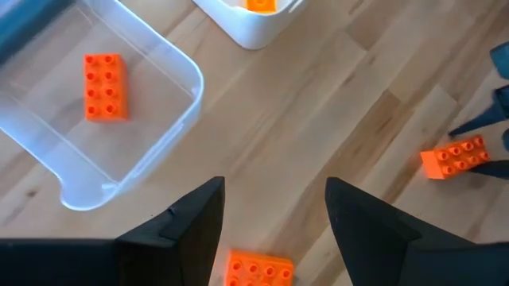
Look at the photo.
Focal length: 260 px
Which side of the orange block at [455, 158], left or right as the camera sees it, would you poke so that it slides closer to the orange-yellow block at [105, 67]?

right

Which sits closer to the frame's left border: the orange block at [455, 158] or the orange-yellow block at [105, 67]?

the orange-yellow block

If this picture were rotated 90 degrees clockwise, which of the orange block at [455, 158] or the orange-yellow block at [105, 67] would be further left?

the orange block

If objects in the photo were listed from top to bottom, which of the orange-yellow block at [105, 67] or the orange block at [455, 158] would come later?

the orange block

